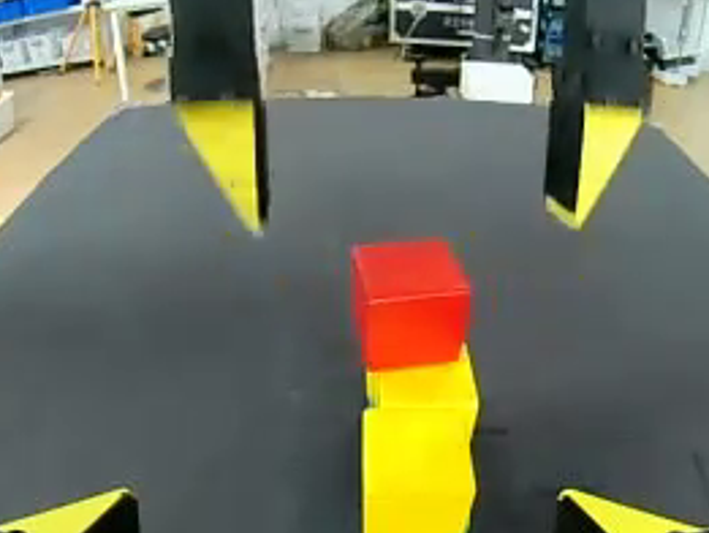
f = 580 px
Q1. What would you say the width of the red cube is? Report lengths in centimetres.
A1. 3.3 cm.

